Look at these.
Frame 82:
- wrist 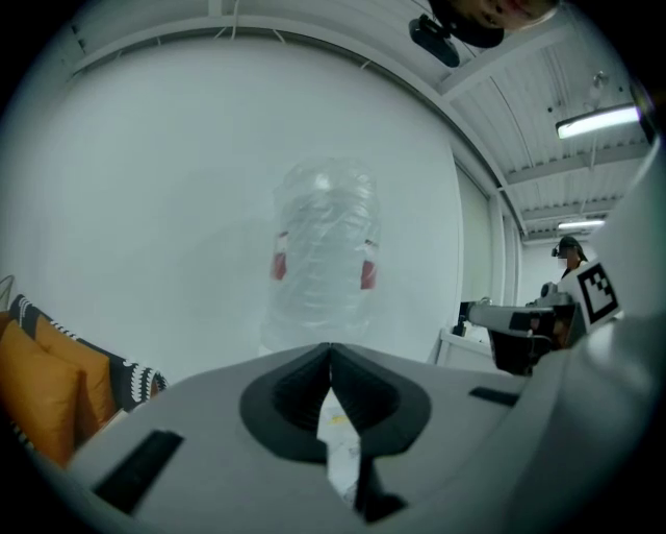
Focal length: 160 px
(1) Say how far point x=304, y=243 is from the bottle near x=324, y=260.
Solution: 5.1 centimeters
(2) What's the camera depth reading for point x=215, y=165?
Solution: 42.3 centimeters
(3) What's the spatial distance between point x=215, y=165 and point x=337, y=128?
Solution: 56.6 centimeters
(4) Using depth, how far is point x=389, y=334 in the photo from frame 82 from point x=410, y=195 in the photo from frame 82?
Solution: 73.4 centimeters
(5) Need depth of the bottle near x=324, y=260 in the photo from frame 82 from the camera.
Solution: 29.2 centimeters
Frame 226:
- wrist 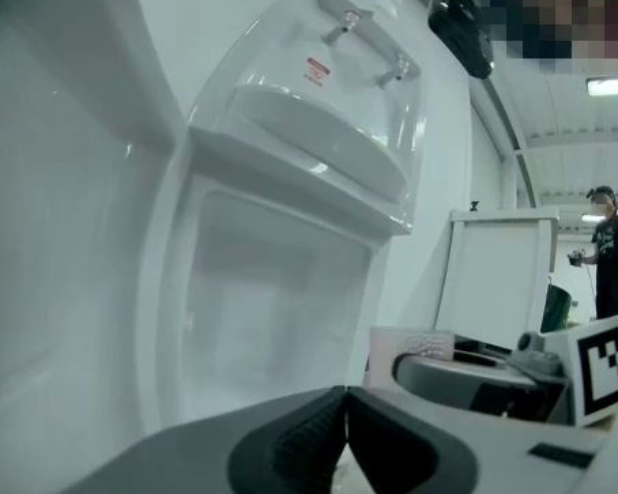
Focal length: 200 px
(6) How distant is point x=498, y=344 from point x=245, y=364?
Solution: 93.4 centimeters
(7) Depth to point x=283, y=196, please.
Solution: 23.4 centimeters
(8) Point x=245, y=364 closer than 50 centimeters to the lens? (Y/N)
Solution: Y
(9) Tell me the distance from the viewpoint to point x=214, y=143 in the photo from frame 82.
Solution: 41.3 centimeters
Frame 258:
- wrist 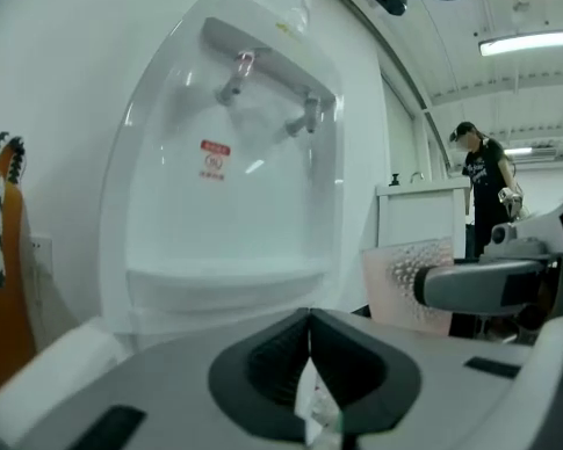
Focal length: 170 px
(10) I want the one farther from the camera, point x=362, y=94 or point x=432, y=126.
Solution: point x=432, y=126
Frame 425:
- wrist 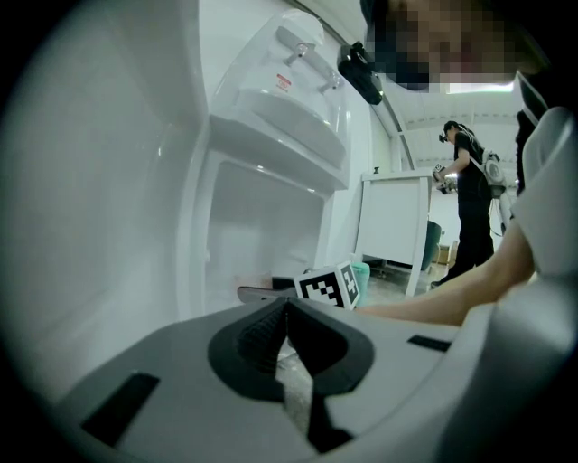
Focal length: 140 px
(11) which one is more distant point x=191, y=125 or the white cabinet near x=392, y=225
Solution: the white cabinet near x=392, y=225
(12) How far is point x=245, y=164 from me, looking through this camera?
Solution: 18.4 centimeters
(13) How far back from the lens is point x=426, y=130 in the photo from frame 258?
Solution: 236.2 centimeters
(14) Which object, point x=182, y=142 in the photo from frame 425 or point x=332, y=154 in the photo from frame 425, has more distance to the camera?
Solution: point x=332, y=154 in the photo from frame 425
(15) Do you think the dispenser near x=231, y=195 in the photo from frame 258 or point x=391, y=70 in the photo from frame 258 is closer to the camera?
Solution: the dispenser near x=231, y=195 in the photo from frame 258
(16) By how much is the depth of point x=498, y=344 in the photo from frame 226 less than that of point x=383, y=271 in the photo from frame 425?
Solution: 54.2 centimeters
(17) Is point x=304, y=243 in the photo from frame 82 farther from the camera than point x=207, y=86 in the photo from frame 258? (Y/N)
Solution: Y
